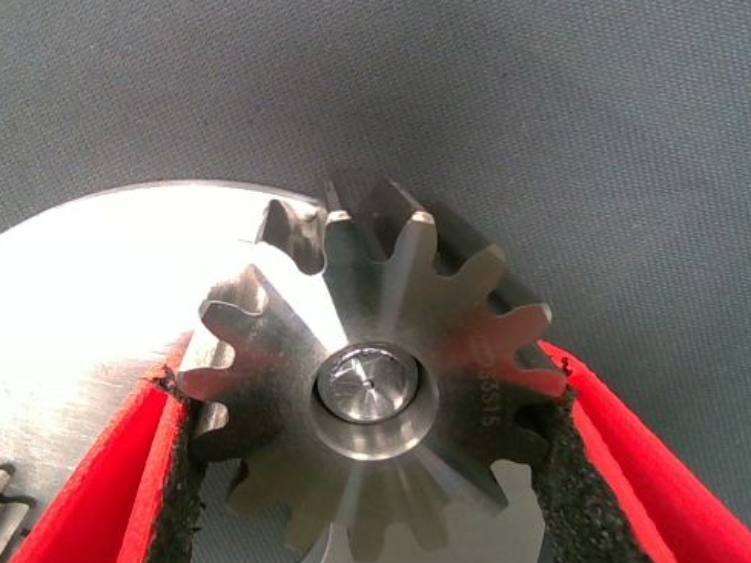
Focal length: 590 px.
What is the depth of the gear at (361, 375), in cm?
7.7
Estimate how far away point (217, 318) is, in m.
0.072
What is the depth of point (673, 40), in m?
0.103
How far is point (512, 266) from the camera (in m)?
0.113
